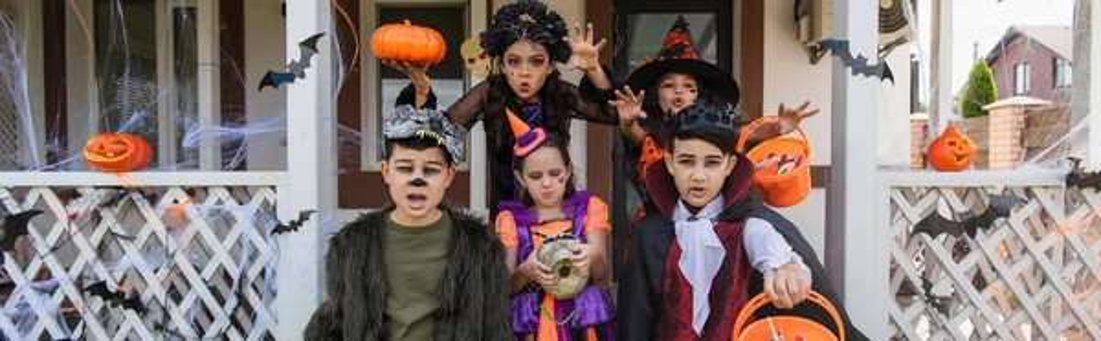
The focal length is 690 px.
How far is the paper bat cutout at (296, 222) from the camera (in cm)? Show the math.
Edge pixels: (270, 231), (316, 212)
Physical span ≈ 20.5 cm
Span in pixels = √((316 - 270)² + (231 - 212)²) = 50 px
Depth = focal length × physical span / span in pixels = 690 × 20.5 / 50 = 282.9 cm
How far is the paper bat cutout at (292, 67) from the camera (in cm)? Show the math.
Edge pixels: (259, 91), (325, 32)
Physical span ≈ 36.4 cm
Span in pixels = √((325 - 259)² + (91 - 32)²) = 89 px
Depth = focal length × physical span / span in pixels = 690 × 36.4 / 89 = 282.2 cm
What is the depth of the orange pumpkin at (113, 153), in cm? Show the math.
Edge pixels: (83, 152), (152, 152)
Physical span ≈ 29.1 cm
Span in pixels = 152 - 83 = 69 px
Depth = focal length × physical span / span in pixels = 690 × 29.1 / 69 = 291.0 cm
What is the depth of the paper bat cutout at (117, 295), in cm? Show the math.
Edge pixels: (85, 288), (148, 309)
Physical span ≈ 28.3 cm
Span in pixels = √((148 - 85)² + (309 - 288)²) = 66 px
Depth = focal length × physical span / span in pixels = 690 × 28.3 / 66 = 295.9 cm
